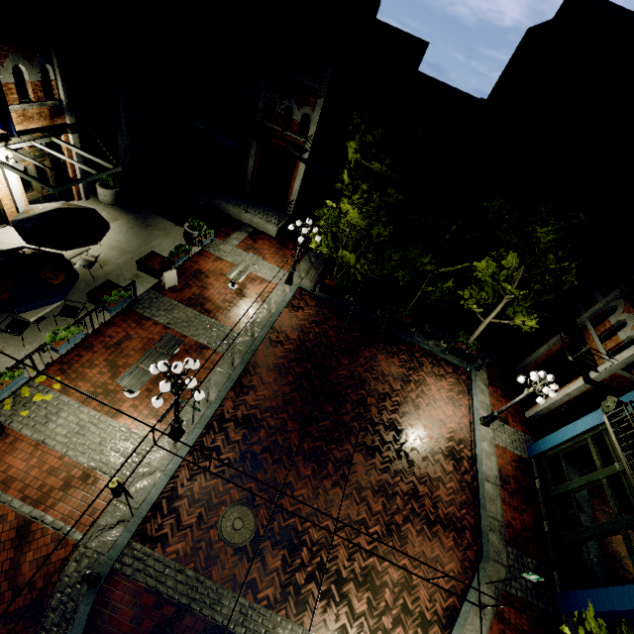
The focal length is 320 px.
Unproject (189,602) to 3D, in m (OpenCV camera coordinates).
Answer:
(-2.94, 6.60, 7.32)

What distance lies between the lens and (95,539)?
746 centimetres

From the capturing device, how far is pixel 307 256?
18.2 metres

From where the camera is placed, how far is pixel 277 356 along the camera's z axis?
12.9 m

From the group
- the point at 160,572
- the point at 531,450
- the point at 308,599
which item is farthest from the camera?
the point at 531,450

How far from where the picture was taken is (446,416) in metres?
13.5

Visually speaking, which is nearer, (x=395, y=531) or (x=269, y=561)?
(x=269, y=561)

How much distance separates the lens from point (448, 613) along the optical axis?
28.7ft

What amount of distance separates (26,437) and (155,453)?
3.22 metres

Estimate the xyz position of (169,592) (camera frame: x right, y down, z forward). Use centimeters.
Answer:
(-340, 638, 733)

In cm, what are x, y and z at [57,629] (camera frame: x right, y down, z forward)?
(-526, 635, 644)

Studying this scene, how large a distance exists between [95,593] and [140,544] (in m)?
1.09

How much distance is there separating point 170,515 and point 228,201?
15.8 metres

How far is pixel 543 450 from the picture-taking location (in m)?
12.7

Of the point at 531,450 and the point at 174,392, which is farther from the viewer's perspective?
the point at 531,450

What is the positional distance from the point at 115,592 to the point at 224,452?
3.74 meters

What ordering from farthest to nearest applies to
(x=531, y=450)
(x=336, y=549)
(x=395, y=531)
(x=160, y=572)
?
1. (x=531, y=450)
2. (x=395, y=531)
3. (x=336, y=549)
4. (x=160, y=572)

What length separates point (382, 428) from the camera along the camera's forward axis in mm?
12117

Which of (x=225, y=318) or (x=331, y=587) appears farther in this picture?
(x=225, y=318)

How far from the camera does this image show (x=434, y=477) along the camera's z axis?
448 inches

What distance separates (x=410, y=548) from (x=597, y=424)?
25.6ft

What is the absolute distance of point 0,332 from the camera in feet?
32.8

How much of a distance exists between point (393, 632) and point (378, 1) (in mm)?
26756
